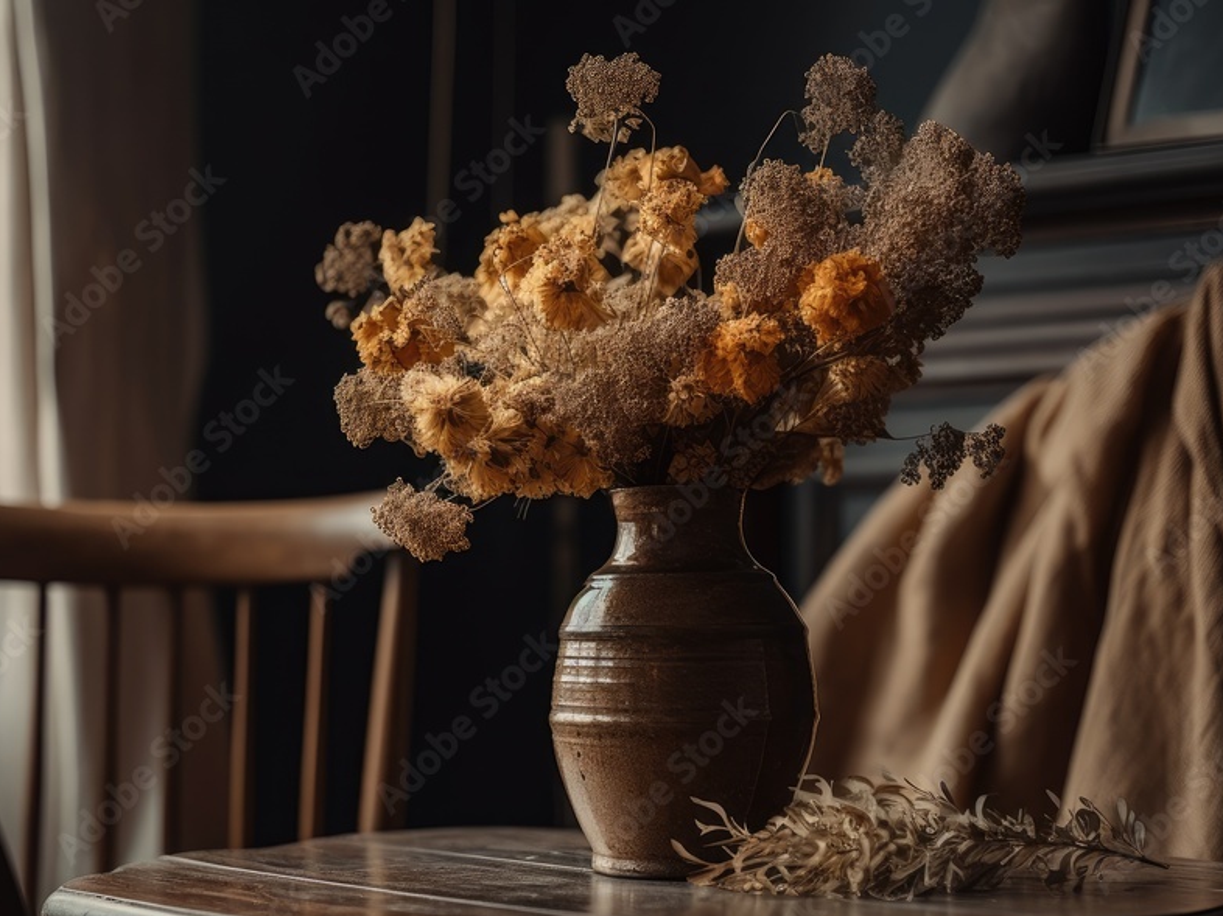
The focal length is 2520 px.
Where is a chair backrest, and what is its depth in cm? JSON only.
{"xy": [171, 573], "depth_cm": 214.0}
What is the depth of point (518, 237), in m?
1.621
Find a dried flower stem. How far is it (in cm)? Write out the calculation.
Position in the image: (912, 845)
Opposite edges: (674, 845), (1145, 835)
Span in pixels = √((1145 - 674)² + (845 - 835)²) = 471 px
Real span ≈ 28.7 cm
Depth = focal length · real span / span in pixels = 2520 · 28.7 / 471 = 153.6 cm
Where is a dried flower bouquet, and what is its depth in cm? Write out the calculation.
Position in the image: (646, 321)
Opposite edges: (341, 402), (1019, 209)
Span in pixels = √((1019 - 341)² + (402 - 209)²) = 705 px
Real span ≈ 44.8 cm
Depth = focal length · real span / span in pixels = 2520 · 44.8 / 705 = 160.1 cm
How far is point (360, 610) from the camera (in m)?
3.024
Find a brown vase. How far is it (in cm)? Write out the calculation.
Position in the image: (677, 683)
Opposite edges: (658, 876), (699, 487)
Span in pixels = √((699 - 658)² + (876 - 487)²) = 391 px
Real span ≈ 24.8 cm
Depth = focal length · real span / span in pixels = 2520 · 24.8 / 391 = 159.8 cm
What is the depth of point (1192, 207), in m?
2.094
